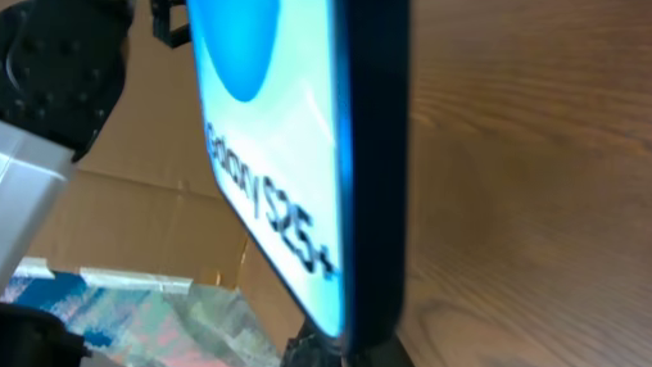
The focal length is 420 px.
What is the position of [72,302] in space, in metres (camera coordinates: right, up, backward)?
(-0.527, -0.247, -0.869)

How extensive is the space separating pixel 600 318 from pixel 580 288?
2.6cm

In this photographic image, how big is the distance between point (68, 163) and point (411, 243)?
39.5 centimetres

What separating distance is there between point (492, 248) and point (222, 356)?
85.7 centimetres

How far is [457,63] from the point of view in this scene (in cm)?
51.6

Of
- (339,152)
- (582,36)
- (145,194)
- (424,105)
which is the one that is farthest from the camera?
(145,194)

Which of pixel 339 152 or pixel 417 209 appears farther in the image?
pixel 417 209

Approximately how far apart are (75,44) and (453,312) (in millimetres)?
405

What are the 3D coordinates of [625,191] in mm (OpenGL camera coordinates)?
(235, -7, -319)

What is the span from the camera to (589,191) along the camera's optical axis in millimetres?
342

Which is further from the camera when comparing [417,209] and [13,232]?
[417,209]

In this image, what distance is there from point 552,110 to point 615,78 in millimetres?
57

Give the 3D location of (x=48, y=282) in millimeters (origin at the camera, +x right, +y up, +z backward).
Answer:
(-558, -200, -840)

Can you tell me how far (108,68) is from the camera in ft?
0.641

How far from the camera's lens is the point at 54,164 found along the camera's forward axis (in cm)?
20.6

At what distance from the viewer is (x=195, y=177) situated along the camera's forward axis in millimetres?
918

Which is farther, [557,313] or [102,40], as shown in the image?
[557,313]

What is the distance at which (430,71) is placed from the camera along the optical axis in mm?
558

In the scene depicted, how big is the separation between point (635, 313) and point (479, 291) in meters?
0.140

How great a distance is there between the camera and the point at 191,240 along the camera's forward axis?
0.947m

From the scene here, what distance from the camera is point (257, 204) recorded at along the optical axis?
0.067 metres

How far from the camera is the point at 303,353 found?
70mm

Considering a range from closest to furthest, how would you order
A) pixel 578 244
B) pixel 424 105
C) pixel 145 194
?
pixel 578 244, pixel 424 105, pixel 145 194
